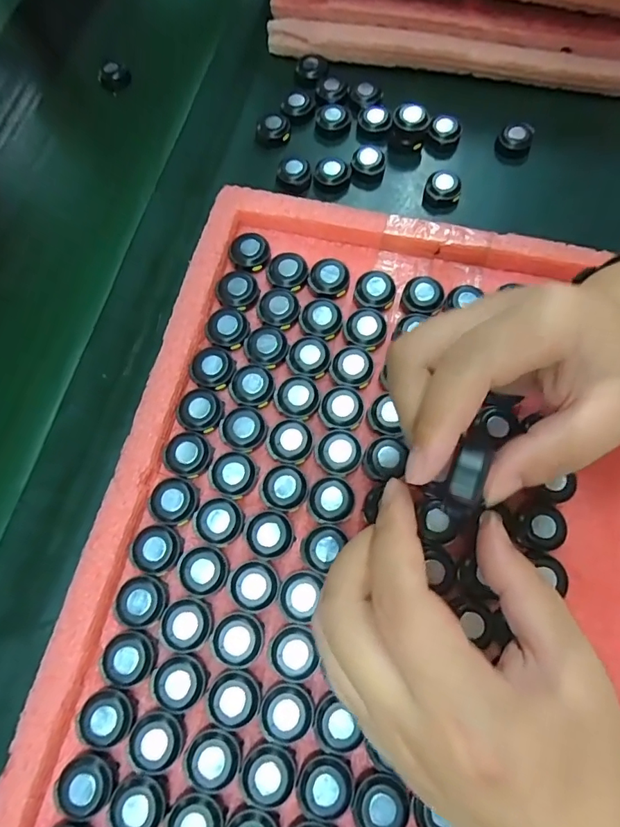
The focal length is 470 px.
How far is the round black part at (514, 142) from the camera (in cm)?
39.7
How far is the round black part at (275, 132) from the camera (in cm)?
40.6
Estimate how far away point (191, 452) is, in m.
0.30
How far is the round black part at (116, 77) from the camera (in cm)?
45.2
